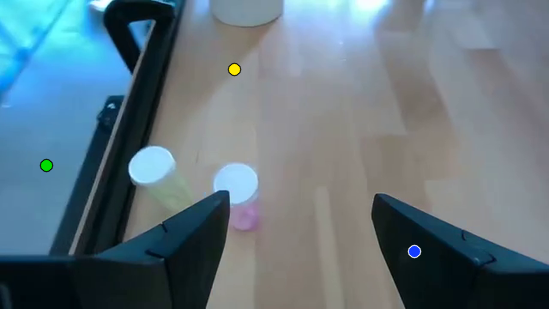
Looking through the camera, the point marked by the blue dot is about 7.8 cm away.
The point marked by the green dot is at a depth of 119.7 cm.
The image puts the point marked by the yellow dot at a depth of 30.8 cm.
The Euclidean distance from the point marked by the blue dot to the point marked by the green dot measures 152.9 cm.
